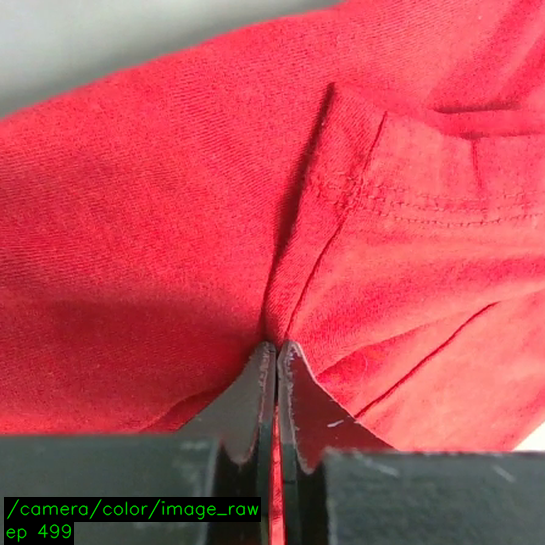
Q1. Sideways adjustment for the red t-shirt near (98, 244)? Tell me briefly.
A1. That's 4.0 centimetres left.

